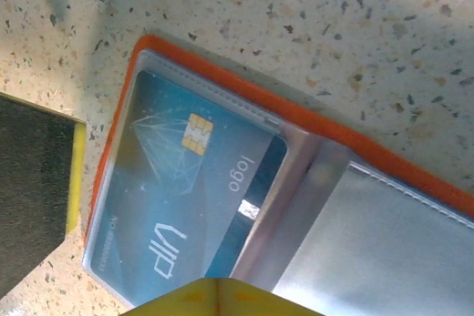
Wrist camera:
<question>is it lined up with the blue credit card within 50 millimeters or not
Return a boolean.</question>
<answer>true</answer>
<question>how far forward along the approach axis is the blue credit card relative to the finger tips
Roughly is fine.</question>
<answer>39 millimeters</answer>
